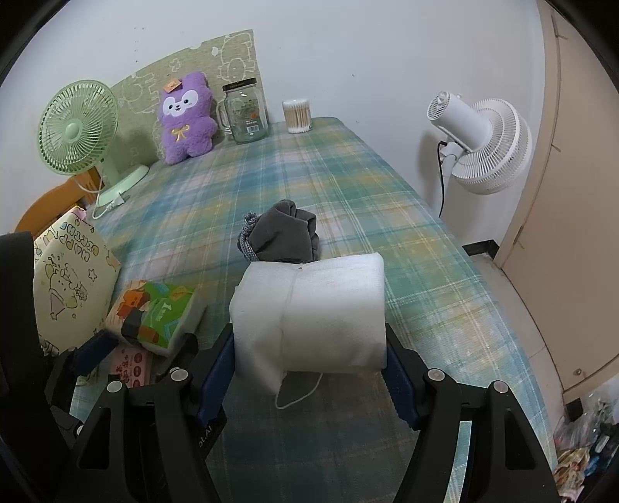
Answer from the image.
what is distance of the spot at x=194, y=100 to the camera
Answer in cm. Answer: 38.6 centimeters
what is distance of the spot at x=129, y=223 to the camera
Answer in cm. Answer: 29.8 centimeters
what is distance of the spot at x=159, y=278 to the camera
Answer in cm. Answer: 20.2 centimeters
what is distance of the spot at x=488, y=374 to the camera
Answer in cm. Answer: 10.6 centimeters
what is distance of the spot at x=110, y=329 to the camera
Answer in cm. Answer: 12.7 centimeters
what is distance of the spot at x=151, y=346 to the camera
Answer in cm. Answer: 12.5 centimeters
